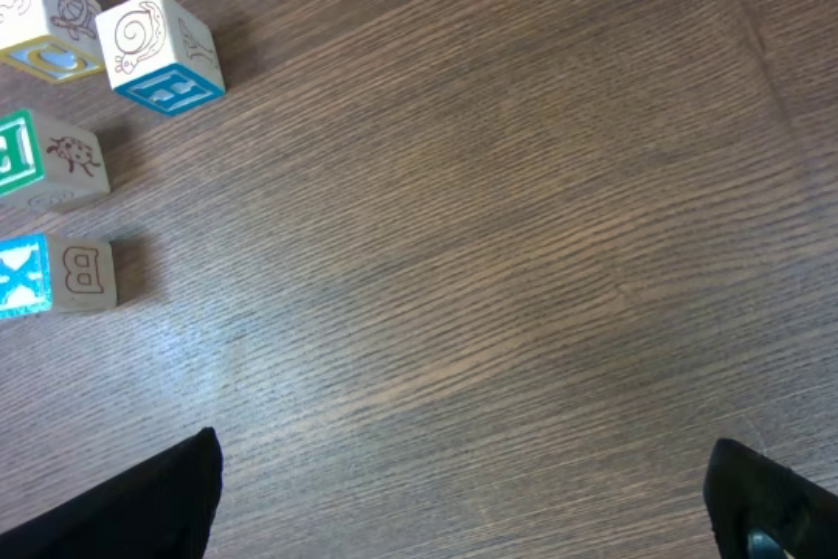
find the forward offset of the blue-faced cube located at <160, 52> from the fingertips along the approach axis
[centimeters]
about 13.4 cm
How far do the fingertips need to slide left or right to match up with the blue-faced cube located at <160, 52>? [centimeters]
11.5 cm to the left
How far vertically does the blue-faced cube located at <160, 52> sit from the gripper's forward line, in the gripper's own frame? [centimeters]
7.0 cm up
